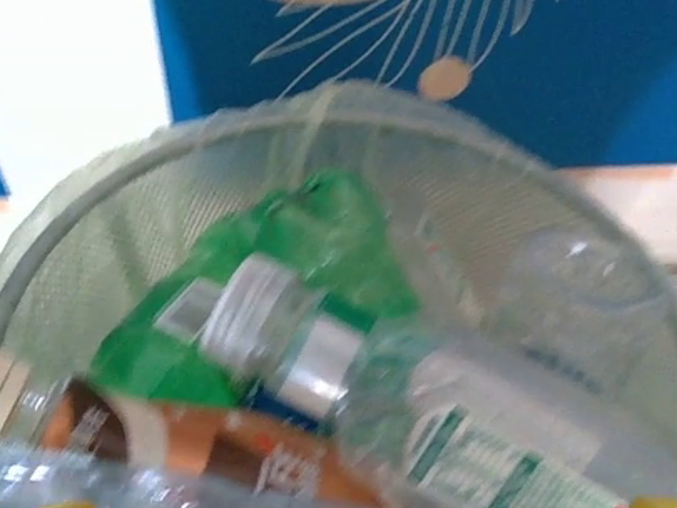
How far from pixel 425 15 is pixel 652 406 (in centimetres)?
29.2

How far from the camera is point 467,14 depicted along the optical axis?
428mm

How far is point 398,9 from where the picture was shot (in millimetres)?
420

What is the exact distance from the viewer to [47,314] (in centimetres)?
25.7

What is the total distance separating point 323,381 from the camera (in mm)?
212

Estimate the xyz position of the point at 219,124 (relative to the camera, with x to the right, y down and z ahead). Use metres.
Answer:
(-0.054, -0.059, 0.307)

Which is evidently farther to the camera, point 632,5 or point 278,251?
point 632,5

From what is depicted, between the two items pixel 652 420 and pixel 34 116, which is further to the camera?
pixel 34 116

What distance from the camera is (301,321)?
0.719 ft

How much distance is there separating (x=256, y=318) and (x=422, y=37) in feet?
0.937

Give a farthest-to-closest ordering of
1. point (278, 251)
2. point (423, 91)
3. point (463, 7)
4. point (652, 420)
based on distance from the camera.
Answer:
point (423, 91) → point (463, 7) → point (278, 251) → point (652, 420)

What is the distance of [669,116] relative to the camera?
514 mm

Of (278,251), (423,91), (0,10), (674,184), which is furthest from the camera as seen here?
(674,184)

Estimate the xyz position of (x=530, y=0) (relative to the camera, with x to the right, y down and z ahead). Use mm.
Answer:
(123, -162, 427)

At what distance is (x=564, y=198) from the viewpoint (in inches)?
11.07

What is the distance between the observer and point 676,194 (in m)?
0.582

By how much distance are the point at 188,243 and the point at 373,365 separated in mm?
143

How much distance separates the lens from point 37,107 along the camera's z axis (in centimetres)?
43.6

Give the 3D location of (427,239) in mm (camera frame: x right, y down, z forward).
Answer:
(44, -7, 326)

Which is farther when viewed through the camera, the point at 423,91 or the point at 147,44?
the point at 423,91

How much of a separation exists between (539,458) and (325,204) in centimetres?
12.2

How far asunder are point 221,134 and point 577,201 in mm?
161

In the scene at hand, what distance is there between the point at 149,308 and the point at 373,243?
0.097 meters
